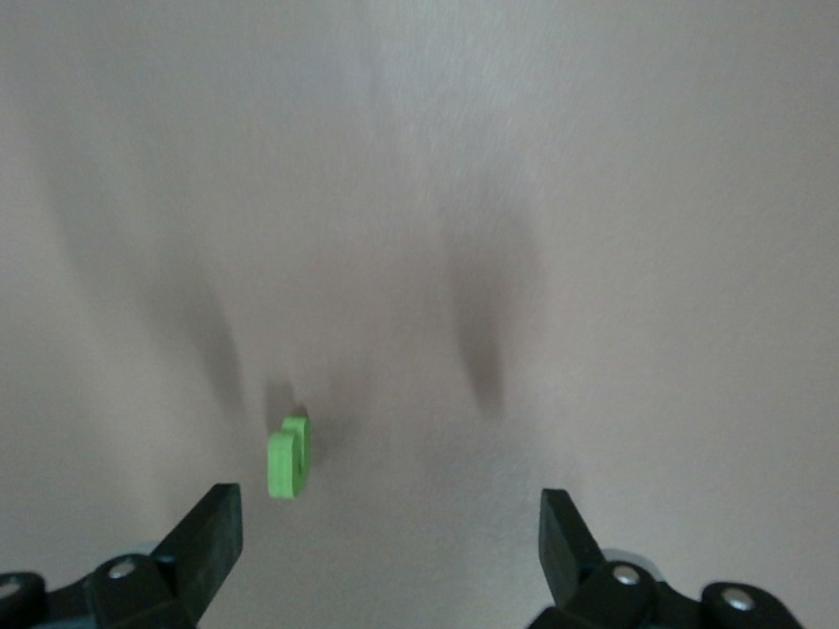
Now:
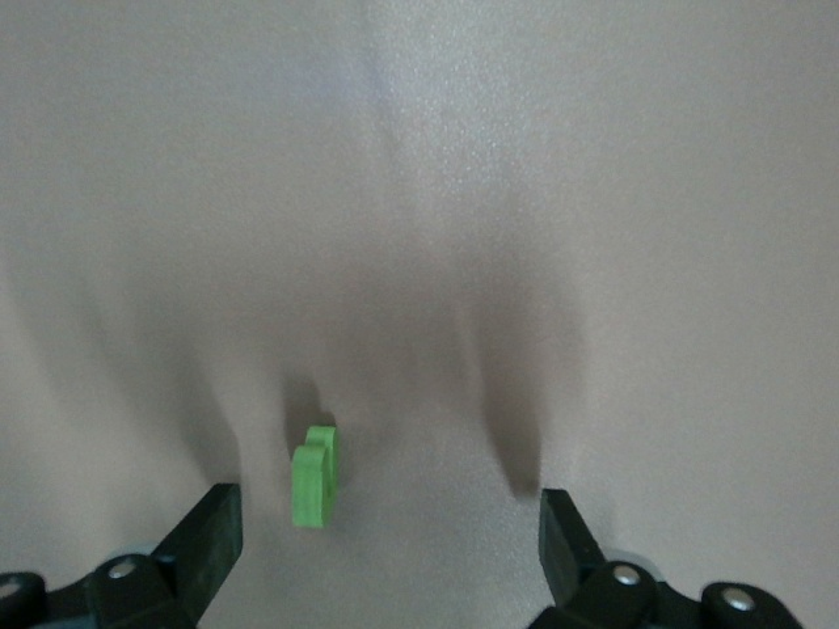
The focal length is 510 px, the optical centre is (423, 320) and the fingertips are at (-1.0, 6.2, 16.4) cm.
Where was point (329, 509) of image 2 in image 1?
[300, 483]
